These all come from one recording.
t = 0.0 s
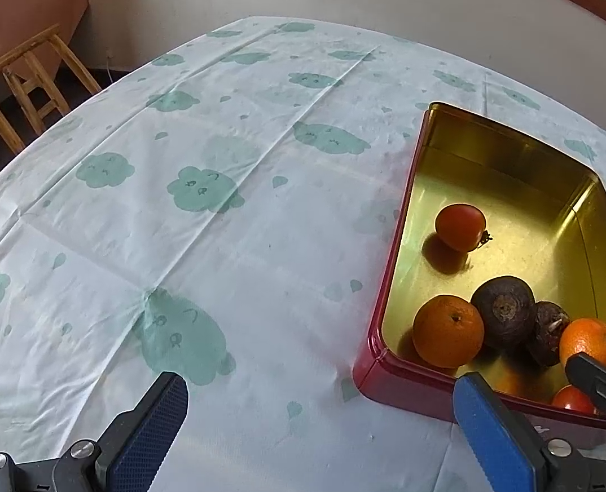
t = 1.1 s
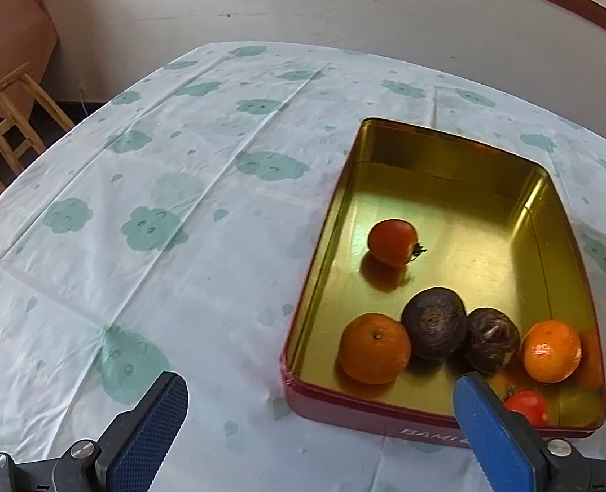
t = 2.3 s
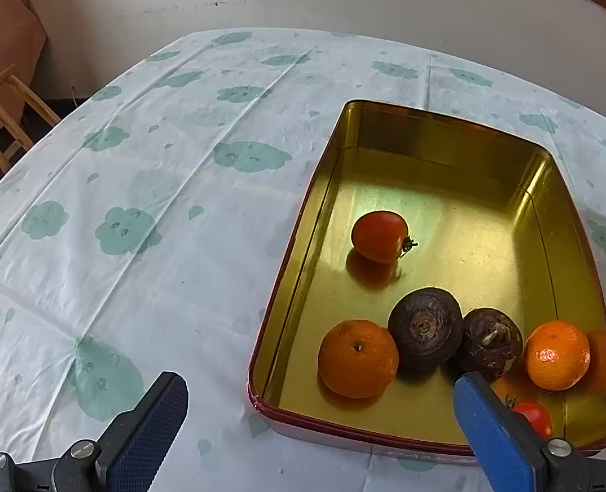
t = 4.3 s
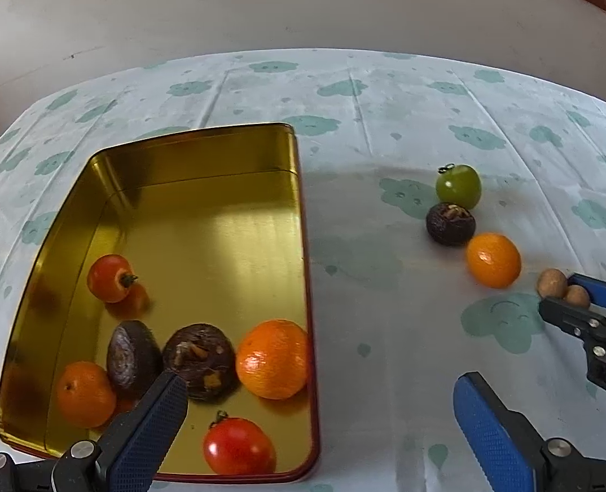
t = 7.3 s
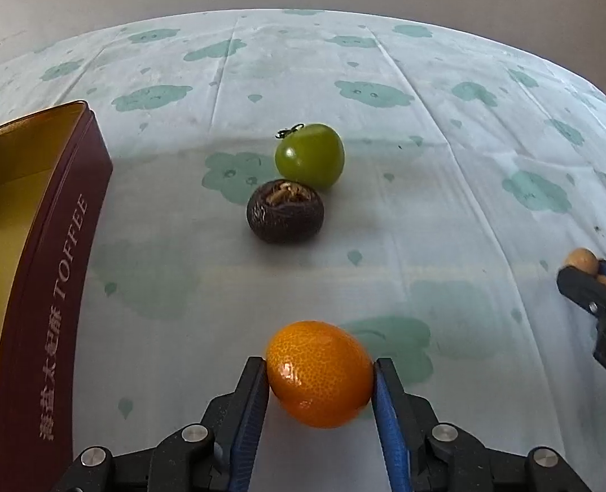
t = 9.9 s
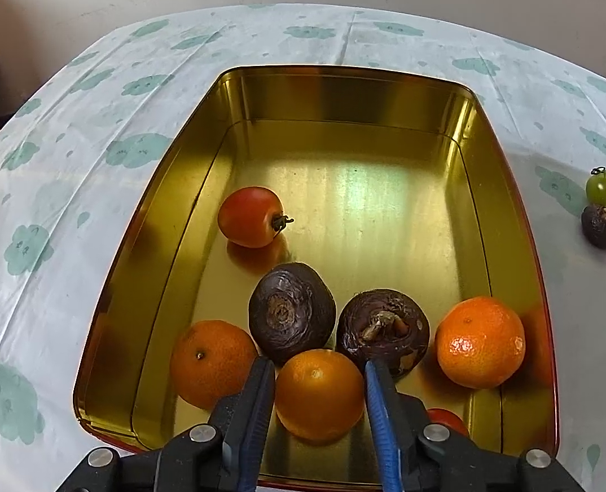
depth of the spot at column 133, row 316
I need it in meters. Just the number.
0.138
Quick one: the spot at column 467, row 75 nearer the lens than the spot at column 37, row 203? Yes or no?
No.
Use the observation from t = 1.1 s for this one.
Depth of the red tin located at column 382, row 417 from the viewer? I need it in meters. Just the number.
0.131
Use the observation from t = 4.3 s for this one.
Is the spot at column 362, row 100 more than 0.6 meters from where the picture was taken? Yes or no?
No.
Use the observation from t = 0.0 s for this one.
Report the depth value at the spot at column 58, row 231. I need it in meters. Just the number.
0.214
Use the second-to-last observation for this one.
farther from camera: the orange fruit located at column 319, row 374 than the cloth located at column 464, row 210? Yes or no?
No.
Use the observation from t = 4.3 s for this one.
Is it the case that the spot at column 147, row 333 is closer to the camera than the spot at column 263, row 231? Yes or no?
Yes.
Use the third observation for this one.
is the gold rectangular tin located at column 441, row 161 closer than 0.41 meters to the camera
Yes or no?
Yes.
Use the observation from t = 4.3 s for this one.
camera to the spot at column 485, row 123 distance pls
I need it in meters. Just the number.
0.349
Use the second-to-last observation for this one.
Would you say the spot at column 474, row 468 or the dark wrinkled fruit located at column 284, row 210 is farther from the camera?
dark wrinkled fruit located at column 284, row 210
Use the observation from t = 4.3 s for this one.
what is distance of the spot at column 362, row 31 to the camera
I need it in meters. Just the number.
0.812
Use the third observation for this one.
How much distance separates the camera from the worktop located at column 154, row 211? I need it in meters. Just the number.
0.244
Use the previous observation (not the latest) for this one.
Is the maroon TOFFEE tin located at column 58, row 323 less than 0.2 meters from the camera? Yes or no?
Yes.
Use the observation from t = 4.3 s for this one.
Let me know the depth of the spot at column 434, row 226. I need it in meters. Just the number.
0.226
